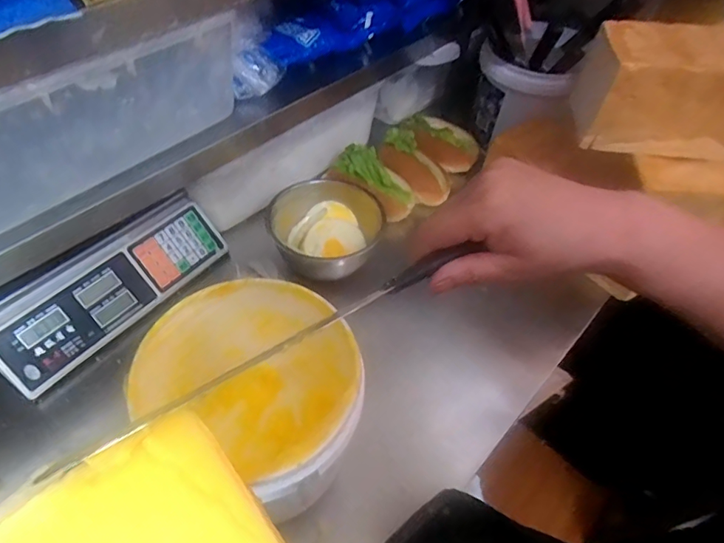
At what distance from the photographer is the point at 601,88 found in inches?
23.41

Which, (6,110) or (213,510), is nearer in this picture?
(213,510)

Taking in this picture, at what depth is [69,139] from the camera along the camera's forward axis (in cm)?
50.3

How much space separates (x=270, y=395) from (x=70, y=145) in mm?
366

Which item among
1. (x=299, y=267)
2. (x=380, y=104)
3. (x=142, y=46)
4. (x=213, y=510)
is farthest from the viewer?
(x=380, y=104)

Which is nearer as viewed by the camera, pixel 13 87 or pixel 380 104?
pixel 13 87

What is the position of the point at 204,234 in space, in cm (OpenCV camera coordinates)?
(-24.2, -5.6, 74.4)

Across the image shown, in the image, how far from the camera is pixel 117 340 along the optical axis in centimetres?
67.0

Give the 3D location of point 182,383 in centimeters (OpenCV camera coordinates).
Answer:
(-19.4, 12.1, 52.4)

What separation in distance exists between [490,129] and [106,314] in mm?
730

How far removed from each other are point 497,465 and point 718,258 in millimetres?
1295

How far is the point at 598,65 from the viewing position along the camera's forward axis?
0.606m

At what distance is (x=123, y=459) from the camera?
22.7 centimetres

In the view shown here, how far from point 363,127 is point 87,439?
0.682m

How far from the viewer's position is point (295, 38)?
772 millimetres

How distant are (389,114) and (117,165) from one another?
59.5 centimetres

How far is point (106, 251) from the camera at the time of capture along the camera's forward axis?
0.665 meters

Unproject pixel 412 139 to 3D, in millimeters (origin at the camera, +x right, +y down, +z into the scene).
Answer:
(89, -236, 887)

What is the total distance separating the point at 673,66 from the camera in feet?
1.821

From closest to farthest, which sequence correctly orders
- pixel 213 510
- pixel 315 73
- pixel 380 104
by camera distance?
pixel 213 510
pixel 315 73
pixel 380 104

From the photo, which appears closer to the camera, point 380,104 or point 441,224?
point 441,224

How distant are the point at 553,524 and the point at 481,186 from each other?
1.385 meters

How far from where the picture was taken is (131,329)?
0.681m
